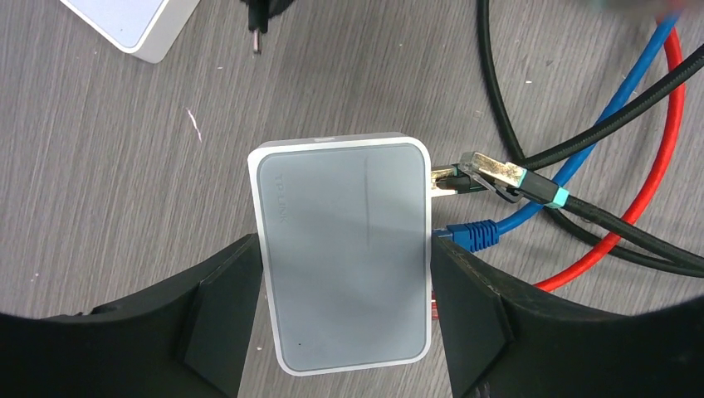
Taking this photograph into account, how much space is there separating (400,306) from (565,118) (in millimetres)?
148

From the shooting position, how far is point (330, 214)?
13.9 centimetres

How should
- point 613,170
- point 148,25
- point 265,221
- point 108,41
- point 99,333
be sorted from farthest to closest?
point 108,41 → point 148,25 → point 613,170 → point 265,221 → point 99,333

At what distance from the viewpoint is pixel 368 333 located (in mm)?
152

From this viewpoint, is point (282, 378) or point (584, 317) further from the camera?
point (282, 378)

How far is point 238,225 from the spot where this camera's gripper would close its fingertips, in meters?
0.12

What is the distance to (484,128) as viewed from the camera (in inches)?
8.37

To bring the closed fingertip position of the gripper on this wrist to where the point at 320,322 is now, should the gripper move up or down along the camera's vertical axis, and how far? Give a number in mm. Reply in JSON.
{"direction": "down", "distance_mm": 33}

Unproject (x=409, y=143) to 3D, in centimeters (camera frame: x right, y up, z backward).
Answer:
(2.2, 2.1, -13.6)

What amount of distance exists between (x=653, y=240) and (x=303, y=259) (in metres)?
0.17

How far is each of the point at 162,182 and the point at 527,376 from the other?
9.95 inches

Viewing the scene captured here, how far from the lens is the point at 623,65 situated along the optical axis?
0.650 feet

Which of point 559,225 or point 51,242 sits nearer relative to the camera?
point 559,225

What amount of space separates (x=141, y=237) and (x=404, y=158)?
0.21 m

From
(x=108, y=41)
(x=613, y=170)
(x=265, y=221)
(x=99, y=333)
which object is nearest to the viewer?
(x=99, y=333)

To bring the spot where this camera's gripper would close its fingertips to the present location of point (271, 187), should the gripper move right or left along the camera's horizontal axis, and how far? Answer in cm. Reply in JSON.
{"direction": "left", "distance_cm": 2.7}

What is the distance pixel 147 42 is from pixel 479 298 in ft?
0.81

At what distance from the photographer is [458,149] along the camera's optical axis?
0.22m

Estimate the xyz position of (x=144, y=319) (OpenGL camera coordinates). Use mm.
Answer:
(-38, -22, -65)

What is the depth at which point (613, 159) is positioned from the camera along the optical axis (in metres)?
0.20

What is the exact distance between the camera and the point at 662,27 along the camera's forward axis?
0.18m

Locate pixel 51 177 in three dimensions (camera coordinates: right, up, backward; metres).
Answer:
(-0.227, 0.017, -0.268)

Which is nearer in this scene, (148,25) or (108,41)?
(148,25)

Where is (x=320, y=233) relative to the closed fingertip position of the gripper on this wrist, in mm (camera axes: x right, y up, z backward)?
(-9, 5, 9)

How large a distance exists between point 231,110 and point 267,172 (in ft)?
0.42

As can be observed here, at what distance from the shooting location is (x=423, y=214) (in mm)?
143

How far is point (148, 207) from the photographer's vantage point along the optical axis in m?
0.26
